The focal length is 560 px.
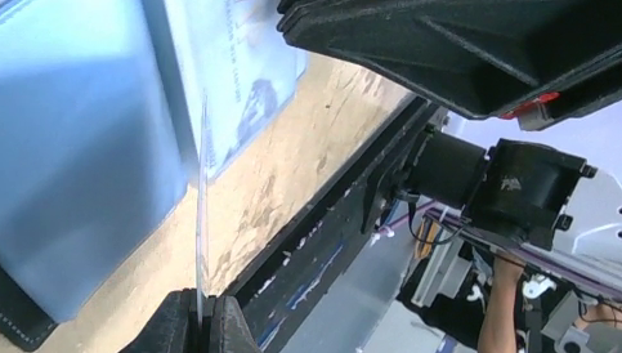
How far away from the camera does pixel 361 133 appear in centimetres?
40.9

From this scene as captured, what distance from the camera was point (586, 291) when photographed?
0.862m

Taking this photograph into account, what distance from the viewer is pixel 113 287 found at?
19.4cm

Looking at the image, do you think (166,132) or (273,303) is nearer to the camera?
(166,132)

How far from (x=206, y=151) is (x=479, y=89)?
0.095m

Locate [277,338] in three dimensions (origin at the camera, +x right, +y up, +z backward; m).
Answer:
(-0.026, -0.123, -0.418)

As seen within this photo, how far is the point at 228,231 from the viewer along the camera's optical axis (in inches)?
10.59

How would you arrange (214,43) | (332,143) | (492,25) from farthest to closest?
(332,143) → (492,25) → (214,43)

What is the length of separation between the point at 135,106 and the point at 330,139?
217mm

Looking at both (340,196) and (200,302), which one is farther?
(340,196)

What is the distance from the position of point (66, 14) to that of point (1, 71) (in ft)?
0.061

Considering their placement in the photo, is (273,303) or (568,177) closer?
(273,303)

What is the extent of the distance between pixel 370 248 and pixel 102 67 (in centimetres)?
49.9

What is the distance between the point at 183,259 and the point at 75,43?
0.137 m

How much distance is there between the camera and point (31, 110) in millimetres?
114

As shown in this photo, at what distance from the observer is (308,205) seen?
371mm

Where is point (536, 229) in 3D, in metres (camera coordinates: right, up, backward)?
(0.185, -0.046, -0.491)

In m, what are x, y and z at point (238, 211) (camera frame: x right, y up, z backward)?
(-0.036, -0.018, -0.271)

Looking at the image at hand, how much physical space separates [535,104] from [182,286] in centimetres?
15.9

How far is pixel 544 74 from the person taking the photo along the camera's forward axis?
184mm

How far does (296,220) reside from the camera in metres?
0.363

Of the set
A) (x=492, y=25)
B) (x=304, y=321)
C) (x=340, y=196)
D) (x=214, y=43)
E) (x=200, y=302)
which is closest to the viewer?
(x=200, y=302)

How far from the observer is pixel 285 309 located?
16.04 inches
